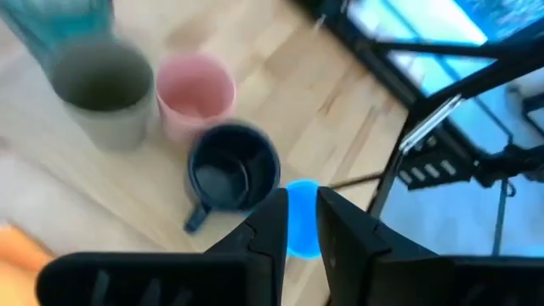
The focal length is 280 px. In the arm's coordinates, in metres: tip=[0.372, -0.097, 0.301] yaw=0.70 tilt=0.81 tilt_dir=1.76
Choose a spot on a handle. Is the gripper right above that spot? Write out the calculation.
Handle: pixel (199, 215)
Going straight down, the gripper lands at: (183, 236)
Error right in the image ~ 0.016 m
Error up in the image ~ 0.025 m
Image right, in the arm's axes = (cos(yaw), sin(yaw)) = (cos(0.70), sin(0.70)) = (0.765, 0.644)
Image up, in the arm's axes = (-sin(yaw), cos(yaw)) = (-0.644, 0.765)
Move = error right * image right + error up * image up = 0.016 * (0.765, 0.644) + 0.025 * (-0.644, 0.765) = (-0.004, 0.029) m
Target = tip + move = (0.372, -0.097) + (-0.004, 0.029) = (0.368, -0.068) m
Length of the move = sqrt((-0.004)**2 + 0.029**2) = 0.029 m
Lined up (within 0.02 m)? 0.029 >= 0.02, so no
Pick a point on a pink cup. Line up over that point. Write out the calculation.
Pink cup: pixel (195, 85)
Going straight down, the gripper lands at: (183, 236)
Error right in the image ~ -0.015 m (measured parallel to the ground, though from here the point appears right of the landing spot)
Error up in the image ~ 0.167 m
Image right, in the arm's axes = (cos(yaw), sin(yaw)) = (cos(0.70), sin(0.70)) = (0.765, 0.644)
Image up, in the arm's axes = (-sin(yaw), cos(yaw)) = (-0.644, 0.765)
Move = error right * image right + error up * image up = -0.015 * (0.765, 0.644) + 0.167 * (-0.644, 0.765) = (-0.119, 0.118) m
Target = tip + move = (0.372, -0.097) + (-0.119, 0.118) = (0.253, 0.021) m
Length of the move = sqrt((-0.119)**2 + 0.118**2) = 0.168 m
Lined up to begin with (within 0.02 m)? 0.168 >= 0.02, so no
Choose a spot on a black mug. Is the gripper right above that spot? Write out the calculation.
Black mug: pixel (233, 164)
Going straight down, the gripper lands at: (183, 236)
Error right in the image ~ 0.056 m
Error up in the image ~ 0.097 m
Image right, in the arm's axes = (cos(yaw), sin(yaw)) = (cos(0.70), sin(0.70)) = (0.765, 0.644)
Image up, in the arm's axes = (-sin(yaw), cos(yaw)) = (-0.644, 0.765)
Move = error right * image right + error up * image up = 0.056 * (0.765, 0.644) + 0.097 * (-0.644, 0.765) = (-0.020, 0.110) m
Target = tip + move = (0.372, -0.097) + (-0.020, 0.110) = (0.352, 0.013) m
Length of the move = sqrt((-0.020)**2 + 0.110**2) = 0.112 m
Lined up (within 0.02 m)? 0.112 >= 0.02, so no
